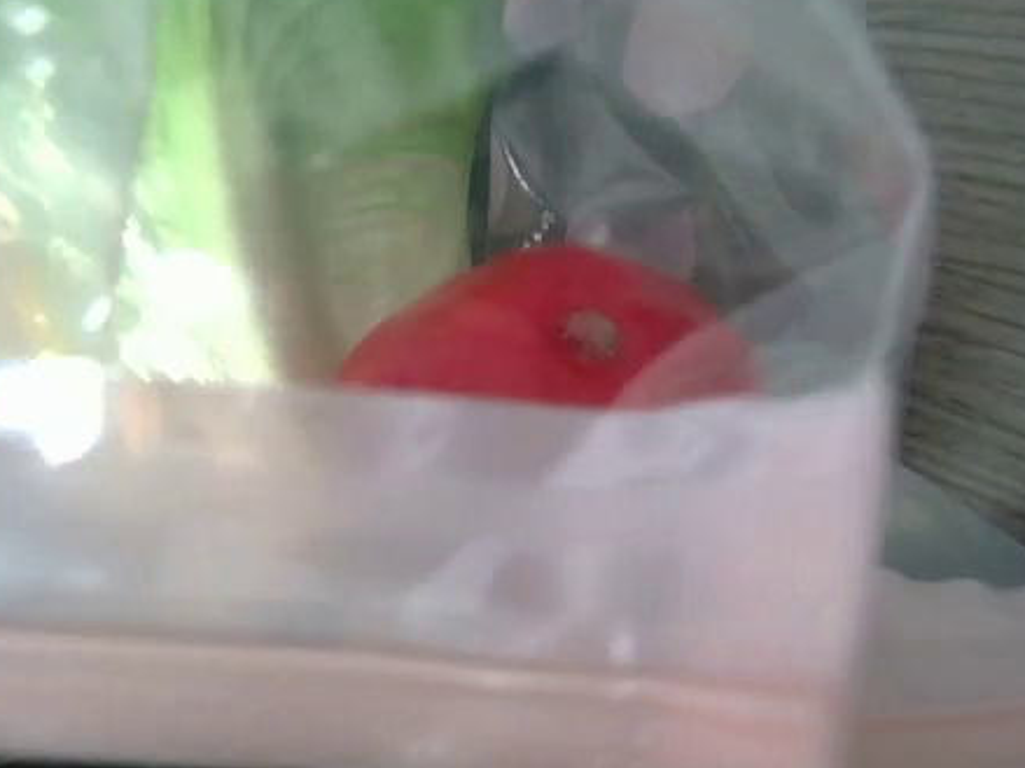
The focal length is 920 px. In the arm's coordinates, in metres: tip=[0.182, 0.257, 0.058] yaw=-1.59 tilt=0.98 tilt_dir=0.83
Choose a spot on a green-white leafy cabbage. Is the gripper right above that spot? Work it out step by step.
Green-white leafy cabbage: pixel (323, 71)
Spot straight below the gripper: (760, 540)
Offset right in the image ≈ -0.064 m
Offset up in the image ≈ 0.085 m
Image right, in the arm's axes = (cos(yaw), sin(yaw)) = (cos(-1.59), sin(-1.59)) = (-0.019, -1.000)
Image up, in the arm's axes = (-sin(yaw), cos(yaw)) = (1.000, -0.019)
Move = offset right × image right + offset up × image up = -0.064 × (-0.019, -1.000) + 0.085 × (1.000, -0.019) = (0.086, 0.062) m
New position = tip + move = (0.182, 0.257) + (0.086, 0.062) = (0.268, 0.319) m
Distance to move = √(0.086² + 0.062²) = 0.106 m
Lined up (within 0.02 m)? 0.106 ≥ 0.02, so no
